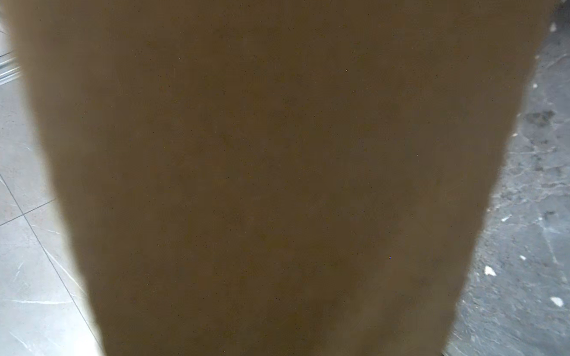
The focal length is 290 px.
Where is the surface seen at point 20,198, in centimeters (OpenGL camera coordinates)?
(-61.5, -4.6, -68.9)

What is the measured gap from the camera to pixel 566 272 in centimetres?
15.8

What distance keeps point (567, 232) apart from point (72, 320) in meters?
0.935

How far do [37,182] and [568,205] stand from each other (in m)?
0.905

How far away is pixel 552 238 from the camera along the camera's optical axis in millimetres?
157

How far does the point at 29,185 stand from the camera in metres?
0.689

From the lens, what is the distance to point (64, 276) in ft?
2.342

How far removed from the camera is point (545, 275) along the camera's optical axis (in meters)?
0.173

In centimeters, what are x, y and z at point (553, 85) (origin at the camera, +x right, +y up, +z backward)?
(11.8, 3.8, -12.4)

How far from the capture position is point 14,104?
67.2cm

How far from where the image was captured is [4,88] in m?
0.667

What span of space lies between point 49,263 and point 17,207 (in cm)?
14.4

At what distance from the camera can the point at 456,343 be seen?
1.143 ft

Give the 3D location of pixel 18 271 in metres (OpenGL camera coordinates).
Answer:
(-0.631, -0.207, -0.701)

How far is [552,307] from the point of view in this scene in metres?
0.180
